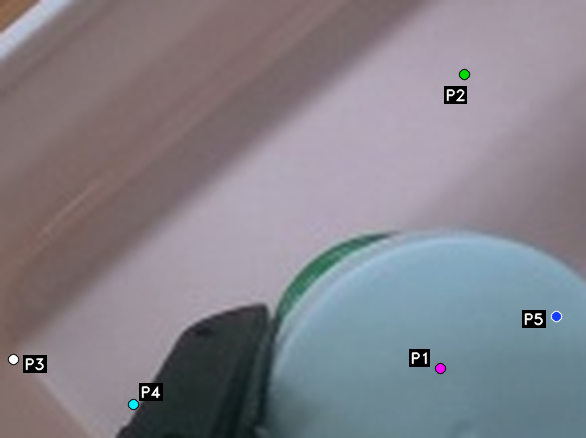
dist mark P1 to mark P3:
200 mm
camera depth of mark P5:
88 mm
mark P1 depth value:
88 mm
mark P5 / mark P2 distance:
182 mm
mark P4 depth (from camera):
261 mm
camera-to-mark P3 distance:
260 mm
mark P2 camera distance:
260 mm
